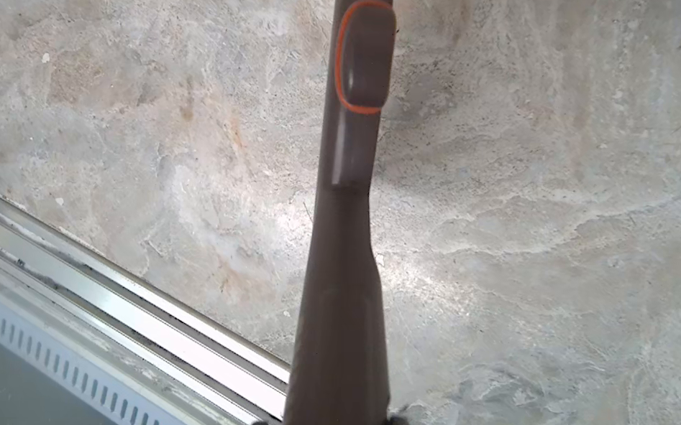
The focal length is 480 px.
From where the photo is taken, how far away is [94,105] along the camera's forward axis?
0.367 m

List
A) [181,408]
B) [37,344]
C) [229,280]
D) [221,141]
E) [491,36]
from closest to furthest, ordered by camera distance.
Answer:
1. [491,36]
2. [221,141]
3. [229,280]
4. [181,408]
5. [37,344]

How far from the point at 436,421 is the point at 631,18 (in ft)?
0.845

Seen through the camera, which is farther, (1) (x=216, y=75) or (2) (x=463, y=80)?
(1) (x=216, y=75)

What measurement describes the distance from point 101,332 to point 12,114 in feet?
0.624

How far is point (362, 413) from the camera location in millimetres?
87

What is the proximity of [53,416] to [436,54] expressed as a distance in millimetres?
448

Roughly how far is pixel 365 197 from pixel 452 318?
0.208 meters

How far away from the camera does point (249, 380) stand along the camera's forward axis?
37.6cm

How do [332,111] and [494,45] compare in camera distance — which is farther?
[494,45]

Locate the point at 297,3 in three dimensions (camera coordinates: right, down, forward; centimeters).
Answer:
(-2.9, -12.6, 30.4)

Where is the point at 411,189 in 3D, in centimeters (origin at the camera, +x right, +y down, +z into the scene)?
(4.4, -1.4, 30.9)

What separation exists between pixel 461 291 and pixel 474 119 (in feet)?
0.334

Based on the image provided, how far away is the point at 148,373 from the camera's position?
402 mm

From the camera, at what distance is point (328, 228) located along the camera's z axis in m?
0.123

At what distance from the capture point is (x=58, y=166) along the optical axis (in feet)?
1.283

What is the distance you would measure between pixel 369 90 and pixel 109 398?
15.92 inches

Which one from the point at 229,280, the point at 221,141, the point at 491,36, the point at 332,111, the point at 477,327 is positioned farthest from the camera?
the point at 229,280

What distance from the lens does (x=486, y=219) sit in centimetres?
30.1

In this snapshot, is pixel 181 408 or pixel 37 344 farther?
pixel 37 344

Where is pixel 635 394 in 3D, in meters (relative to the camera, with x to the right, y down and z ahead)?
(0.171, 0.098, 0.298)

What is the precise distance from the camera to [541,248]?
0.295 m

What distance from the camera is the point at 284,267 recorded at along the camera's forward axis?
349 mm
